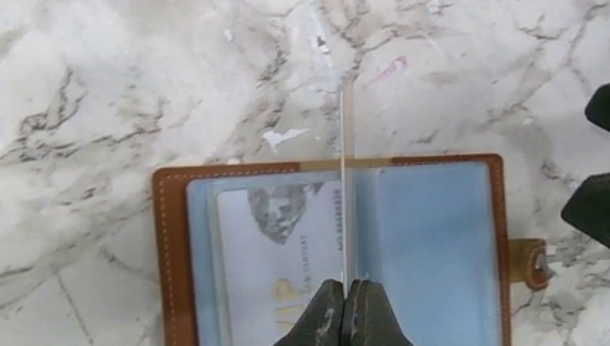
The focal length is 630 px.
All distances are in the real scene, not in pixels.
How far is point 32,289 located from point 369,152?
140 millimetres

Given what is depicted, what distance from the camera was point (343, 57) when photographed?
0.274 m

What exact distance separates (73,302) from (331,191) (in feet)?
0.338

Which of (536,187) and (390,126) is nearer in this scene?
(390,126)

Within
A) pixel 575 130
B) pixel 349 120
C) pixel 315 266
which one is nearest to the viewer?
pixel 315 266

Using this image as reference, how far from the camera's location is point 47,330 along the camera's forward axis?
0.227 meters

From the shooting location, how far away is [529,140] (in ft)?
1.014

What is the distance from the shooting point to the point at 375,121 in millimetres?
278

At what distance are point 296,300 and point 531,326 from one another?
133mm

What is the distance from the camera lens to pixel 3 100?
227 mm

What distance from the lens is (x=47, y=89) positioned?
0.232 m

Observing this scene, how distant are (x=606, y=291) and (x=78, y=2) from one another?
0.942ft

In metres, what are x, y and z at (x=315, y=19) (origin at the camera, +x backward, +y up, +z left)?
(-0.270, 0.064, -0.006)

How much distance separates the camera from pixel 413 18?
11.34 inches

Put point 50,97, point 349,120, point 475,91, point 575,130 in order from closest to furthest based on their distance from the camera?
point 50,97
point 349,120
point 475,91
point 575,130

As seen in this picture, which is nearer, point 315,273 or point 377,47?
point 315,273

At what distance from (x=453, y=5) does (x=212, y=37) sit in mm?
116

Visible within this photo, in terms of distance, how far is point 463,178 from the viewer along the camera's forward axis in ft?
0.919

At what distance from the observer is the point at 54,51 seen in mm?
234

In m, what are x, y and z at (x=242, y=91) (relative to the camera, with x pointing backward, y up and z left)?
(-0.257, 0.032, 0.023)

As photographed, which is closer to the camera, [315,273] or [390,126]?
[315,273]

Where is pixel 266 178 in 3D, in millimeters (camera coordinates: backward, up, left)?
(-248, -3, 14)

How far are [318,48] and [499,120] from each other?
0.099m
